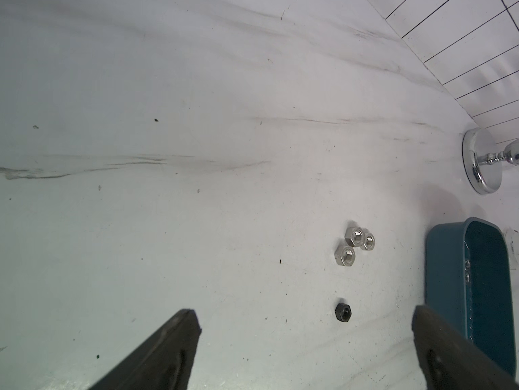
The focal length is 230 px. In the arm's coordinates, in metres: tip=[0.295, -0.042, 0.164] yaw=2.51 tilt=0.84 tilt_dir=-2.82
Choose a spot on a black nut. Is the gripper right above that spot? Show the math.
Black nut: pixel (342, 311)
Spot straight below the gripper: (210, 268)
Gap right in the picture: about 0.157 m
Gap up in the picture: about -0.059 m
Picture right, in the arm's axes = (cos(yaw), sin(yaw)) = (cos(2.51), sin(2.51)) = (-0.807, 0.590)
Picture up, in the arm's axes = (-sin(yaw), cos(yaw)) = (-0.590, -0.807)
Move = gap right * picture right + gap up * picture up = 0.157 * (-0.807, 0.590) + (-0.059) * (-0.590, -0.807) = (-0.092, 0.140) m
Goal = tip + move = (0.295, -0.042) + (-0.092, 0.140) = (0.203, 0.098) m
Length of the move = sqrt((-0.092)^2 + 0.140^2) = 0.168 m
Lined up (within 0.02 m)? 0.168 >= 0.02, so no
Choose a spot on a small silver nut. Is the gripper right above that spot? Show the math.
Small silver nut: pixel (344, 254)
Spot straight below the gripper: (210, 268)
Gap right in the picture: about 0.169 m
Gap up in the picture: about 0.003 m
Picture right, in the arm's axes = (cos(yaw), sin(yaw)) = (cos(2.51), sin(2.51)) = (-0.807, 0.590)
Picture up, in the arm's axes = (-sin(yaw), cos(yaw)) = (-0.590, -0.807)
Move = gap right * picture right + gap up * picture up = 0.169 * (-0.807, 0.590) + 0.003 * (-0.590, -0.807) = (-0.138, 0.097) m
Goal = tip + move = (0.295, -0.042) + (-0.138, 0.097) = (0.157, 0.055) m
Length of the move = sqrt((-0.138)^2 + 0.097^2) = 0.169 m
Lined up (within 0.02 m)? 0.169 >= 0.02, so no
